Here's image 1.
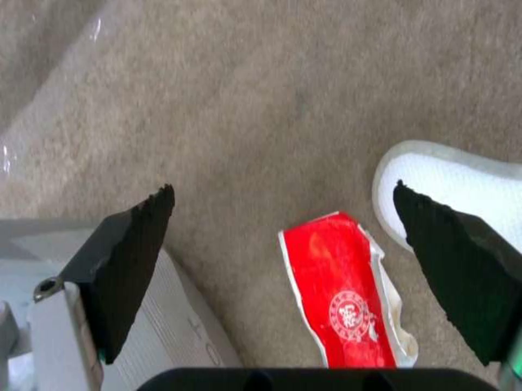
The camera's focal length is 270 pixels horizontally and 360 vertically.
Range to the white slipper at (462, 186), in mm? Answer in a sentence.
The depth is 245 mm.
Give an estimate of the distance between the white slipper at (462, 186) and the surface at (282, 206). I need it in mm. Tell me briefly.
Close to 181 mm.
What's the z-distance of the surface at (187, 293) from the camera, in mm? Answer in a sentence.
The surface at (187, 293) sits about 276 mm away.
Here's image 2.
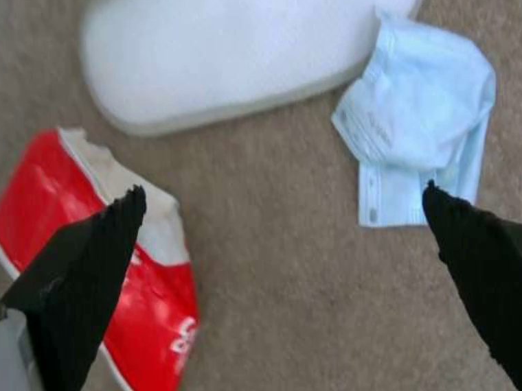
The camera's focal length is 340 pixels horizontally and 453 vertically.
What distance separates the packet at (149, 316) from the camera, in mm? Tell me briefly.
Around 215 mm.
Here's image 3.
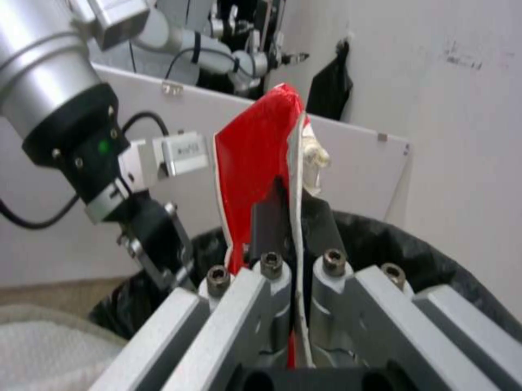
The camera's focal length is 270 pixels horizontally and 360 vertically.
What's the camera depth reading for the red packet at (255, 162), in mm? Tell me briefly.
Around 154 mm.
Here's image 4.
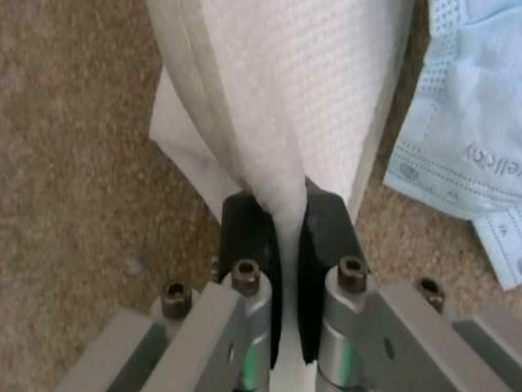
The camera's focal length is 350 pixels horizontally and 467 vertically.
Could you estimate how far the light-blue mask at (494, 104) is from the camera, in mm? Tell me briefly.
Somewhere near 129 mm.
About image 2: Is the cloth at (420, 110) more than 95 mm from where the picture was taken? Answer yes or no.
Yes
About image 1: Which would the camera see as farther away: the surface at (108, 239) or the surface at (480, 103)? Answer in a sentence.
The surface at (480, 103) is deeper.
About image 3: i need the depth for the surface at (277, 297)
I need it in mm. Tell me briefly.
Approximately 85 mm.
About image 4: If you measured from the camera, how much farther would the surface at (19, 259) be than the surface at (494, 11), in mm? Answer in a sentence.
Depth difference is 31 mm.
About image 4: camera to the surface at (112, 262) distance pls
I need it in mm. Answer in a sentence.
It's 158 mm away.
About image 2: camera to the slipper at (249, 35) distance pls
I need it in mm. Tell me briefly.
Around 250 mm.
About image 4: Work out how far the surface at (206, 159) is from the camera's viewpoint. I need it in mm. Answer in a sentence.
I'd estimate 141 mm.
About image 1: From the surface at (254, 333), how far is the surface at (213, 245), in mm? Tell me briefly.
~97 mm
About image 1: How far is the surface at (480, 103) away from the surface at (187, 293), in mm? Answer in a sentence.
The distance is about 339 mm.
